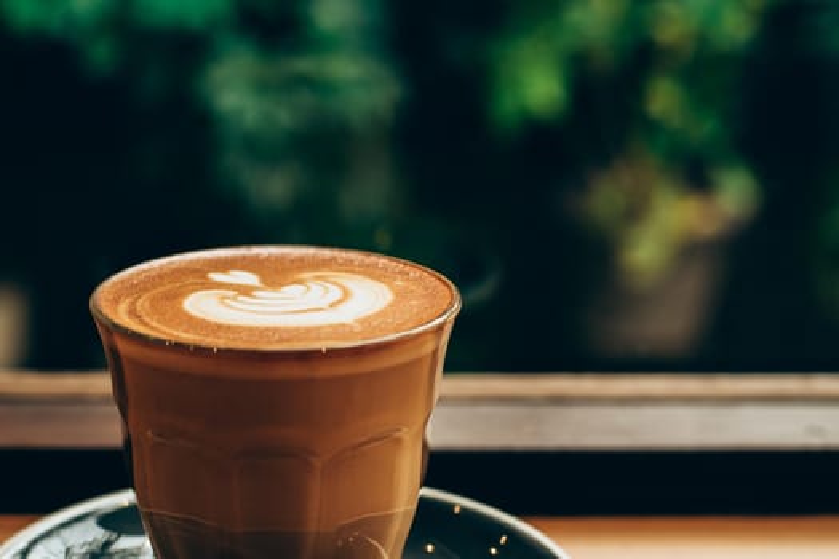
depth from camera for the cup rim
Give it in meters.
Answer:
0.336 meters or so.
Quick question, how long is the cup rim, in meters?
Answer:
0.085 meters.
